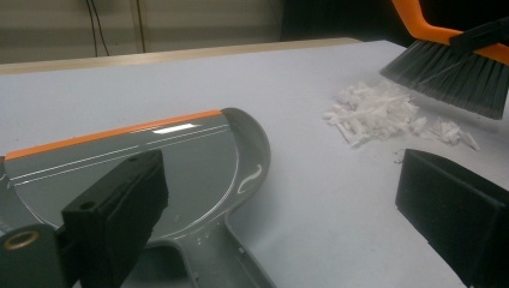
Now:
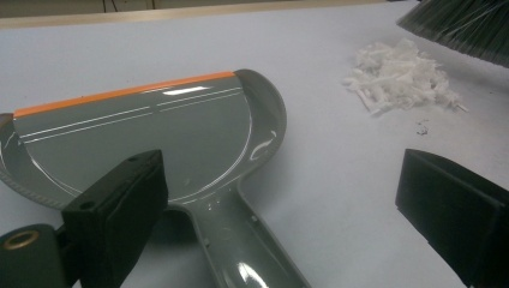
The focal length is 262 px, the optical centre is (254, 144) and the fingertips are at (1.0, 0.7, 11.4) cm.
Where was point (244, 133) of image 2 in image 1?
[231, 168]
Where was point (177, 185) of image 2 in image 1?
[167, 221]
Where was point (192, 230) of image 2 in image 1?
[181, 265]
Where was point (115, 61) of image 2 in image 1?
[107, 103]
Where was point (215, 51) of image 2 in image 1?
[203, 90]
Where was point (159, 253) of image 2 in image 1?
out of view
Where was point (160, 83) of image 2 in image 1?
[150, 122]
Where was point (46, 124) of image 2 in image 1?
[37, 165]
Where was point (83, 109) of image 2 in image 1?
[74, 150]
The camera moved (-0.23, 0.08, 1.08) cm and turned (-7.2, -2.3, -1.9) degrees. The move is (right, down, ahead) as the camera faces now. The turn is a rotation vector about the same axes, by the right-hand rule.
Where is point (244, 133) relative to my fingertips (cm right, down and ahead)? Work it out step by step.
Same point in image 1: (231, 168)
Lens distortion: small
Without the rotation = (231, 168) rotated by (7.2, 2.3, 1.9) degrees = (241, 134)
Parallax in x = 241 - 244 = -3 px, too small to triangulate
Depth ~ 20.7 cm
Right of the camera = (x - centre x) * depth / focal length = (244 - 254) * 20.7 / 262 = -0.8 cm
Down from the camera = (y - centre y) * depth / focal length = (133 - 144) * 20.7 / 262 = -0.9 cm
Offset = (right, down, depth) - fingertips = (-0.8, -0.9, 20.7) - (1.0, 0.7, 11.4) = (-1.8, -1.6, 9.3) cm
Would closing now pinch that exact spot? no
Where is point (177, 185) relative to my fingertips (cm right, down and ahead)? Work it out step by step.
Same point in image 1: (167, 221)
Lens distortion: small
Without the rotation = (167, 221) rotated by (7.2, 2.3, 1.9) degrees = (179, 183)
Parallax in x = 179 - 177 = 2 px, too small to triangulate
Depth ~ 16.6 cm
Right of the camera = (x - centre x) * depth / focal length = (177 - 254) * 16.6 / 262 = -4.9 cm
Down from the camera = (y - centre y) * depth / focal length = (185 - 144) * 16.6 / 262 = 2.6 cm
Offset = (right, down, depth) - fingertips = (-4.9, 2.6, 16.6) - (1.0, 0.7, 11.4) = (-5.9, 1.9, 5.2) cm
Would closing now pinch that exact spot? no
